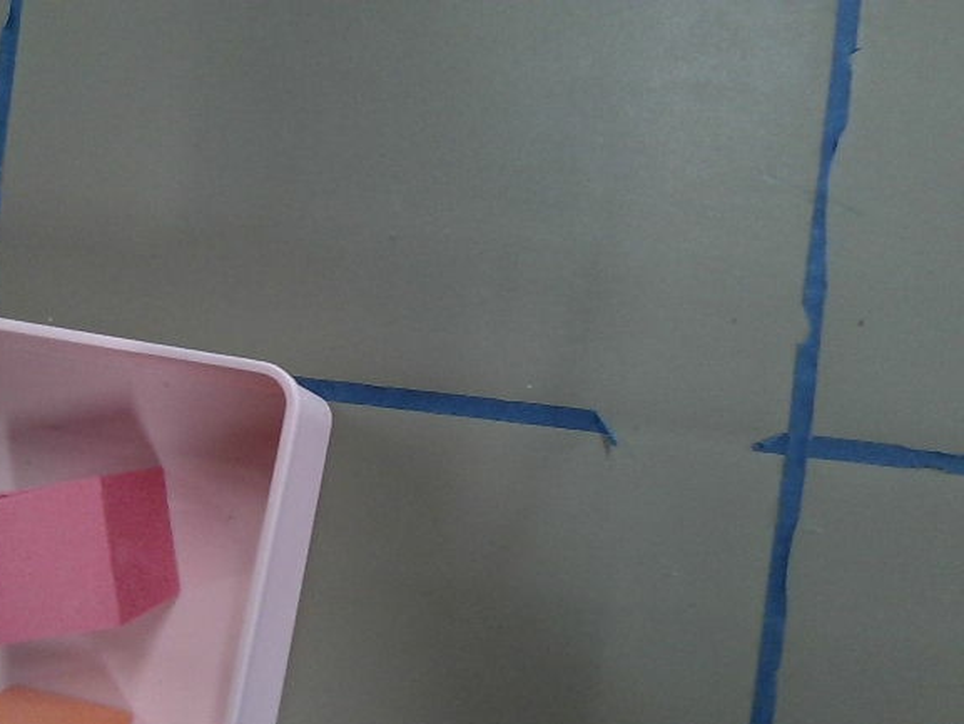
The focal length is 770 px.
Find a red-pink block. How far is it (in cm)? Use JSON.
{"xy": [67, 559], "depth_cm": 31.2}
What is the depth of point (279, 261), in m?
0.372
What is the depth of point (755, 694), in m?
0.347
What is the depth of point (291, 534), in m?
0.309
